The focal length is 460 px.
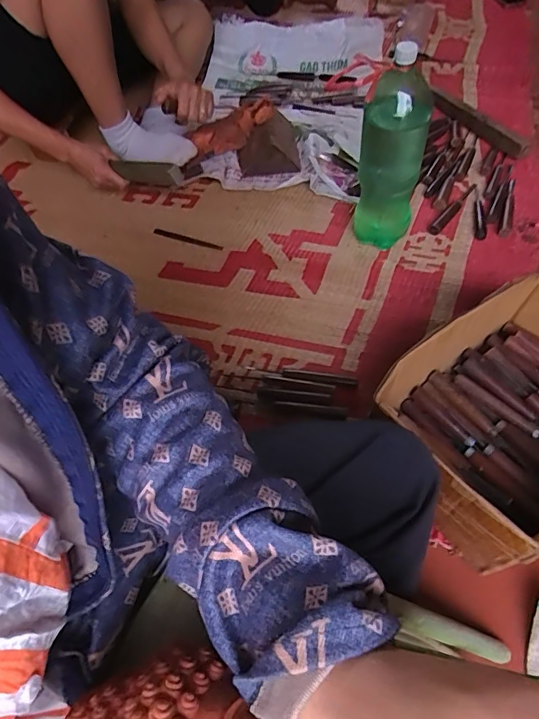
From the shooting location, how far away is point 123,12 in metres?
0.940

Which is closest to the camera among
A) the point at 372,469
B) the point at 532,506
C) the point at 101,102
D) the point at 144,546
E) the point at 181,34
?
the point at 144,546

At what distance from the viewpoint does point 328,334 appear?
2.532 feet

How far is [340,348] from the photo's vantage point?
2.468 feet

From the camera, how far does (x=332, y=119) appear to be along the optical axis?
42.20 inches

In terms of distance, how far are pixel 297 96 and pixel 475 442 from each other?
94.6 centimetres

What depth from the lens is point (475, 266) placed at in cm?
83.4

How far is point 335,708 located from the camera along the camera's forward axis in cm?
15.1

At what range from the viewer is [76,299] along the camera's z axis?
24.3 centimetres

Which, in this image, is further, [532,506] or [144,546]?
[532,506]

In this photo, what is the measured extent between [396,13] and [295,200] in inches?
28.17

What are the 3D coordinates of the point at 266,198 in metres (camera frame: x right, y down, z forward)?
(-0.005, -0.332, 0.956)

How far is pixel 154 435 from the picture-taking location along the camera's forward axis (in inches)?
9.71

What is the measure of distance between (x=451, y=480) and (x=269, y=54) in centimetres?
117.8

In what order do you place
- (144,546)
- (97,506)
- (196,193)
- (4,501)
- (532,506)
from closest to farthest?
(4,501)
(97,506)
(144,546)
(532,506)
(196,193)

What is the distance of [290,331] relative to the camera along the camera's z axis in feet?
2.562

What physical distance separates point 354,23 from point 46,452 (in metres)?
1.283

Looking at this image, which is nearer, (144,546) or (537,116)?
(144,546)

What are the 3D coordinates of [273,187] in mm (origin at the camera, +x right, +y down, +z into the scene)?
(9, -364, 980)

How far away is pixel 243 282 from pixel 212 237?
0.439 ft

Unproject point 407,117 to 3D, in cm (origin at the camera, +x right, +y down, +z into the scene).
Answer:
(19.5, -34.1, 65.2)

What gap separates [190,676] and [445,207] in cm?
88.3
